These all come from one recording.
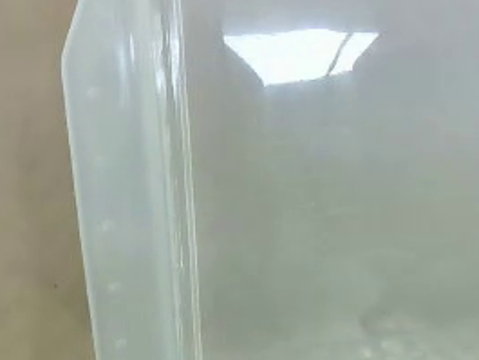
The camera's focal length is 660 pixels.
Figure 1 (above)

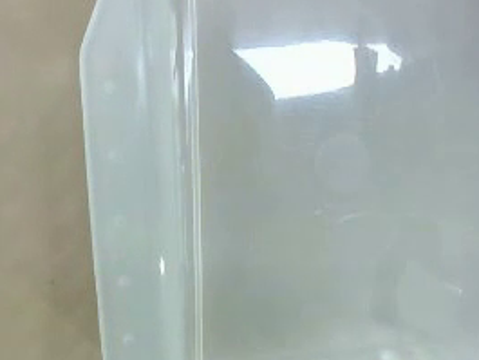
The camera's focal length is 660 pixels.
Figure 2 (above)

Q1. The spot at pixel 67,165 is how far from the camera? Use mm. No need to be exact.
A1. 175

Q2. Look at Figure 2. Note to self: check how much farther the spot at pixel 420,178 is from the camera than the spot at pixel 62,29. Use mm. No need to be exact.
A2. 26

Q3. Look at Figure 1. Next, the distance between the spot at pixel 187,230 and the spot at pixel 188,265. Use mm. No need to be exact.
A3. 11

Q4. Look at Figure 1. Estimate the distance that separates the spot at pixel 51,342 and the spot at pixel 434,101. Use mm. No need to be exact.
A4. 135

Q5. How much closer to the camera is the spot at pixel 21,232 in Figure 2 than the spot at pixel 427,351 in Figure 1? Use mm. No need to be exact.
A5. 33

